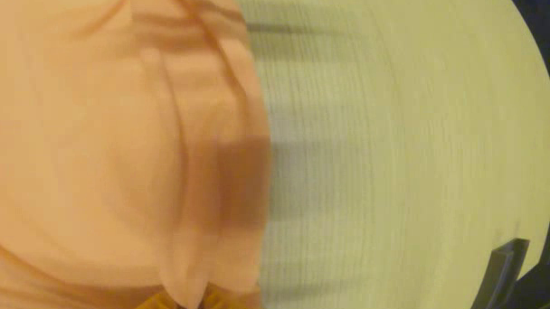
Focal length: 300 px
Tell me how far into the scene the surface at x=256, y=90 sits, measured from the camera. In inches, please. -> About 5.1 in.
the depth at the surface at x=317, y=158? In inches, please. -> About 5.5 in.
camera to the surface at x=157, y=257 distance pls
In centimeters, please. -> About 11.7 cm.
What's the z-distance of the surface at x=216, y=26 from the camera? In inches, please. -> About 5.0 in.
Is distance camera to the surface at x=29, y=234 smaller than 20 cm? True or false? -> True.
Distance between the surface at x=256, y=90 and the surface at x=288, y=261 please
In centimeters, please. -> About 9.3 cm.
